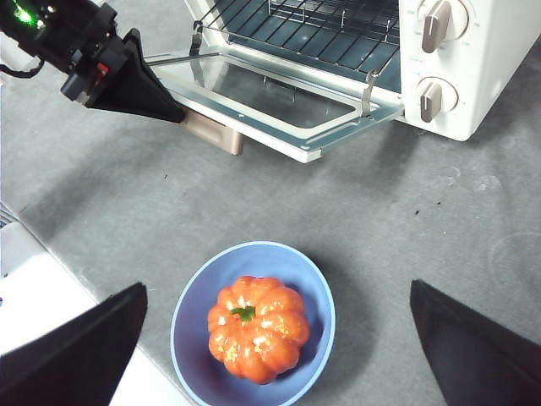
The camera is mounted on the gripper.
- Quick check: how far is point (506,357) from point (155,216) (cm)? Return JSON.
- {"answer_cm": 42}
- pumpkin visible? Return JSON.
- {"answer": true}
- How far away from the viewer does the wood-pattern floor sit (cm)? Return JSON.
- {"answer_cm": null}
